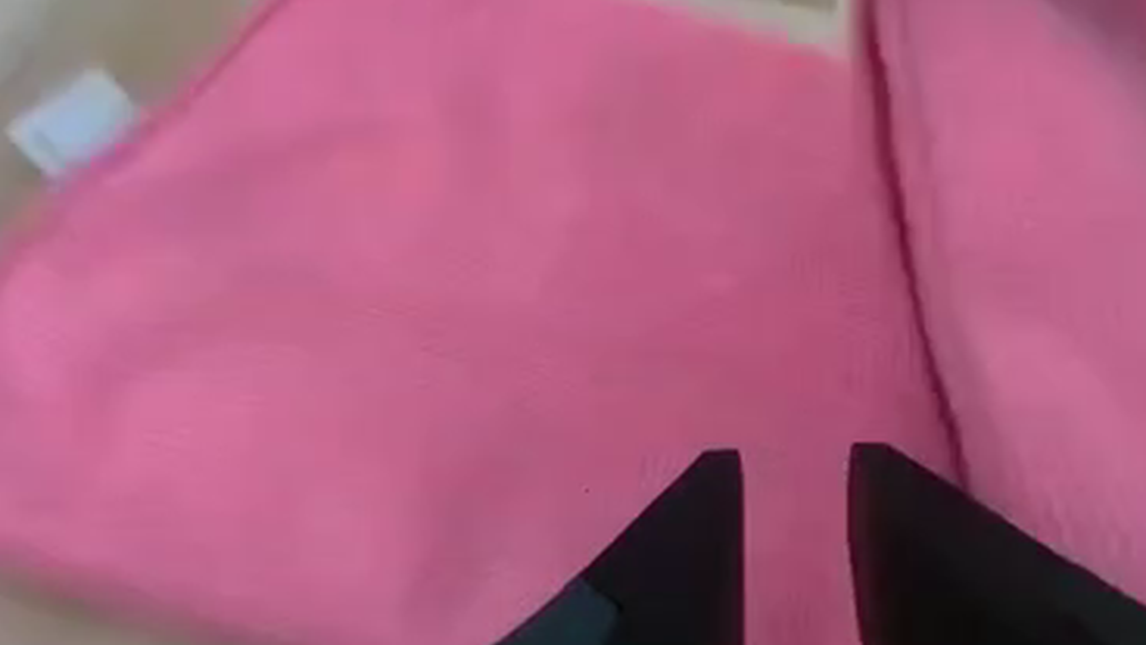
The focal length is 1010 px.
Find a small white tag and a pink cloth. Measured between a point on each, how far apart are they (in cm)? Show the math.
Small white tag: at (82, 116), depth ≈ 19.4 cm
Pink cloth: at (524, 241), depth ≈ 18.8 cm
Offset in the image plane ≈ 9.0 cm
Depth offset = 19.4 − 18.8 = 0.6 cm
Distance = √(offset in the image plane² + depth offset²) = √(9.0² + 0.6²) = 9.0 cm
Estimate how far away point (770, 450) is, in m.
0.17
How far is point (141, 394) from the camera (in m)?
0.16
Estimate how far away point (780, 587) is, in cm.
16.0
